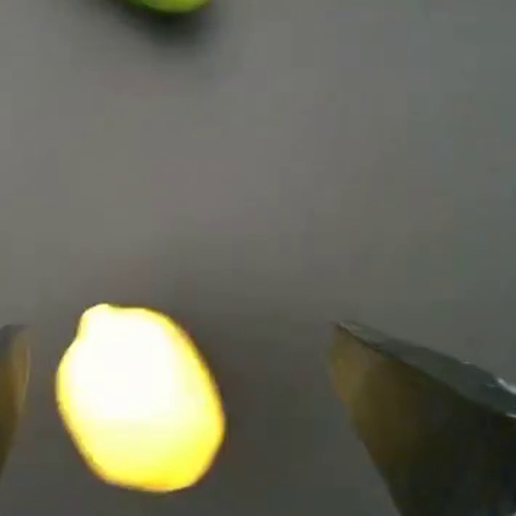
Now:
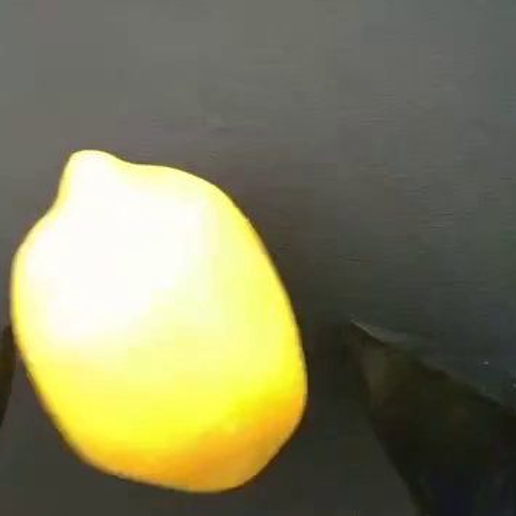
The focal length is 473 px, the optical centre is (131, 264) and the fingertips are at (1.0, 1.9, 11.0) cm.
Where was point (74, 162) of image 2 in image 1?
[89, 313]
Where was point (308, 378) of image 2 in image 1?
[227, 423]
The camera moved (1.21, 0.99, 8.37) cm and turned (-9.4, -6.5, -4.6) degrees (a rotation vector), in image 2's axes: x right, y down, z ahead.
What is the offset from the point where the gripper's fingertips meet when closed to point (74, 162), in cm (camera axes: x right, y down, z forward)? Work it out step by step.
Match in image 1: (89, 313)
Lens distortion: small
With the camera's turn undone = (89, 313) rotated by (9.4, 6.5, 4.6) degrees = (142, 234)
Parallax in y = 234 − 162 = 72 px
Pixels from centre = 234 − 264 = -30 px
Depth = (focal length × move down − pixels from centre × move ahead) / parallax = (473 × 0.99 − (-30) × 8.37) / 72 = (468.27 − (-251.1)) / 72 = 719.37 / 72 = 10.0 cm
Right of the camera = (x − centre x) × depth / focal length = (74 − 131) × 10.0 / 473 = -1.2 cm
Down from the camera = (y − centre y) × depth / focal length = (162 − 264) × 10.0 / 473 = -2.2 cm
From the fingertips = (right, down, depth) − fingertips = (-1.2, -2.2, 10.0) − (1.0, 1.9, 11.0) = (-2.2, -4.1, -1.0) cm
Between the fingers? no
